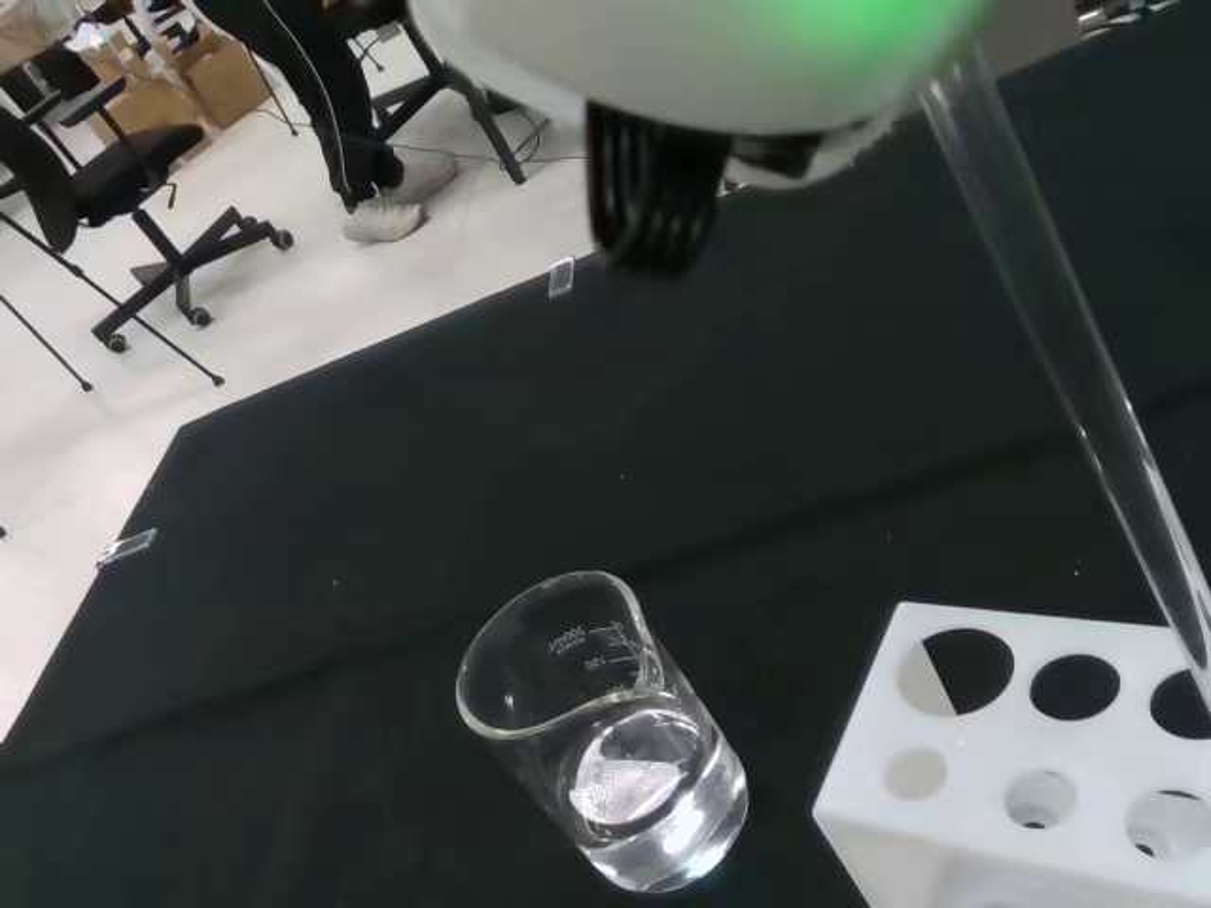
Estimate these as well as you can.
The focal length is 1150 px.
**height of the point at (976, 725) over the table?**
It's 8.8 cm up.

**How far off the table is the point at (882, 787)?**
It's 8.7 cm up.

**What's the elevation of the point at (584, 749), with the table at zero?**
Its height is 7.4 cm.

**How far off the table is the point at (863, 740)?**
It's 8.8 cm up.

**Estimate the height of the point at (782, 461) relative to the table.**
It's 0.0 cm up.

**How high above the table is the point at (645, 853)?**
Its height is 2.2 cm.

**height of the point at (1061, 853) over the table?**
Its height is 8.7 cm.

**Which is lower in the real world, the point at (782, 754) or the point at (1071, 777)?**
It's the point at (782, 754).

